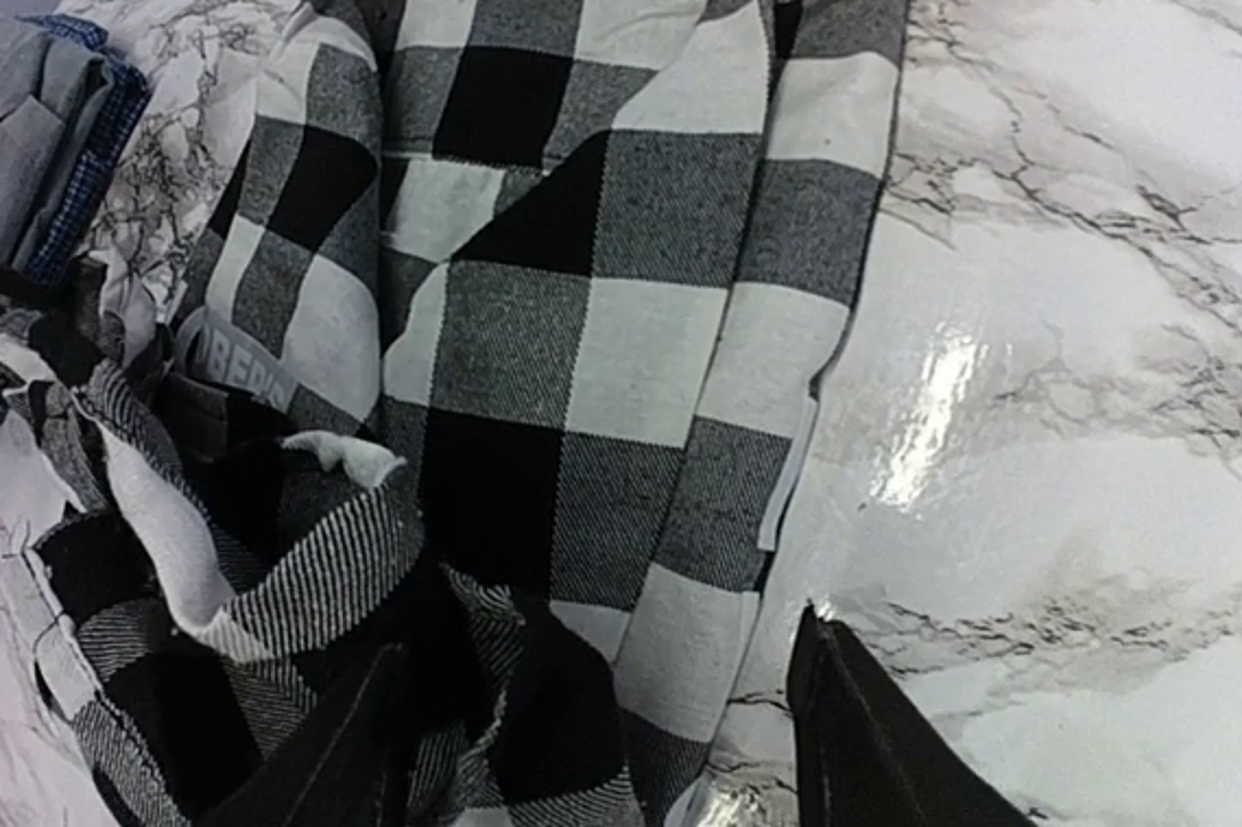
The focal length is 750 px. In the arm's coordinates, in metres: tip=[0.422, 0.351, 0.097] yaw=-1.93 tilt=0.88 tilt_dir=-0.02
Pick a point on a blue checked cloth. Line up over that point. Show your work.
Blue checked cloth: pixel (127, 99)
Spot straight below the gripper: (697, 640)
Offset right in the picture: about -0.278 m
Offset up in the picture: about 0.235 m
Picture right, in the arm's axes = (cos(yaw), sin(yaw)) = (cos(-1.93), sin(-1.93)) = (-0.352, -0.936)
Picture up, in the arm's axes = (-sin(yaw), cos(yaw)) = (0.936, -0.352)
Move = offset right * picture right + offset up * picture up = -0.278 * (-0.352, -0.936) + 0.235 * (0.936, -0.352) = (0.318, 0.177) m
Goal = tip + move = (0.422, 0.351) + (0.318, 0.177) = (0.740, 0.528) m
Distance to move = sqrt(0.318^2 + 0.177^2) = 0.364 m
Lined up already (within 0.02 m)? 0.364 >= 0.02, so no
